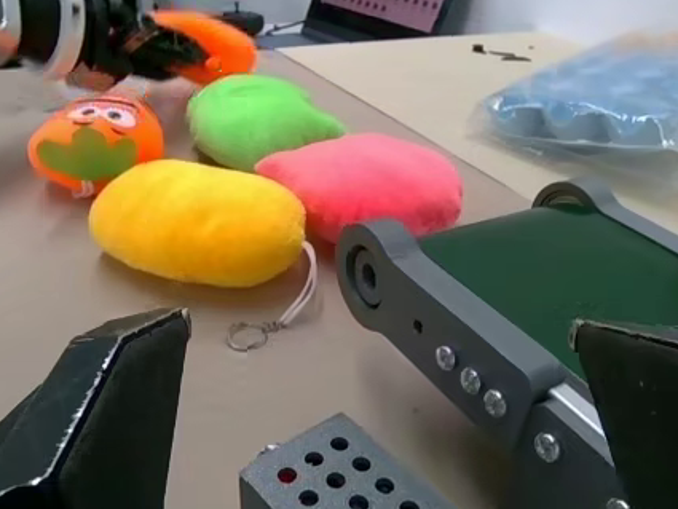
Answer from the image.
How far does the camera sit from pixel [264, 91]? Reply in plain English.
Answer: 16.1 in.
What's the range from the camera to pixel [169, 268]? Reply in plain English.
Answer: It's about 11.1 in away.
Estimate depth: pixel [503, 230]. Reply in plain English.
Answer: Somewhere near 9.6 in.
Along the viewing direction, how far away is pixel [589, 272]? Reply in plain English.
Answer: I'd estimate 8.8 in.
